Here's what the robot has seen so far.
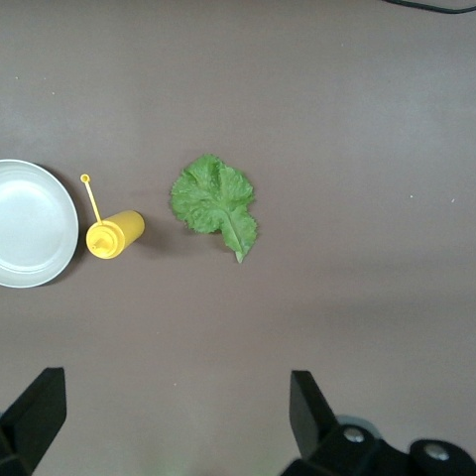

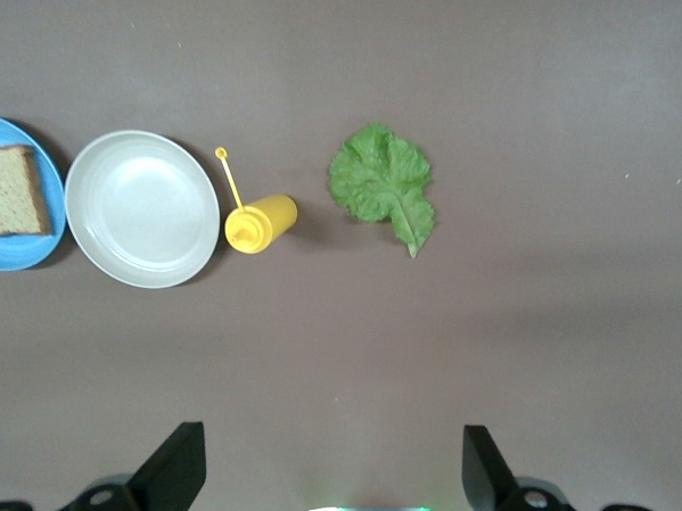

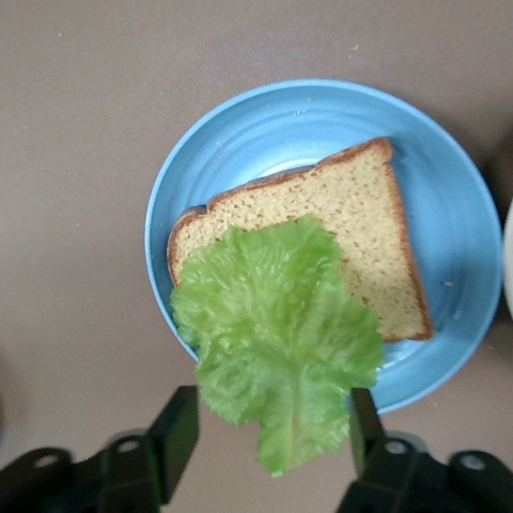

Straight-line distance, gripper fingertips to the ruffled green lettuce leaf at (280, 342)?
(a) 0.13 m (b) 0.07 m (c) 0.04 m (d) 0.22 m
b

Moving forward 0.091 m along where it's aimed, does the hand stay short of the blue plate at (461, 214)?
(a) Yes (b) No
b

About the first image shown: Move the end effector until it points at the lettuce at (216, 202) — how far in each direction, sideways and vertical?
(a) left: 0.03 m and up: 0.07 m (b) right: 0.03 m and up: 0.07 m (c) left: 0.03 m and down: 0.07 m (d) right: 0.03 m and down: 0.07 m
b

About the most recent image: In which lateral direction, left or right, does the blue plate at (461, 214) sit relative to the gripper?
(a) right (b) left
a

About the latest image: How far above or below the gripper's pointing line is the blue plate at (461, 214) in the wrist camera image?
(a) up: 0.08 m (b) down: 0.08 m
a

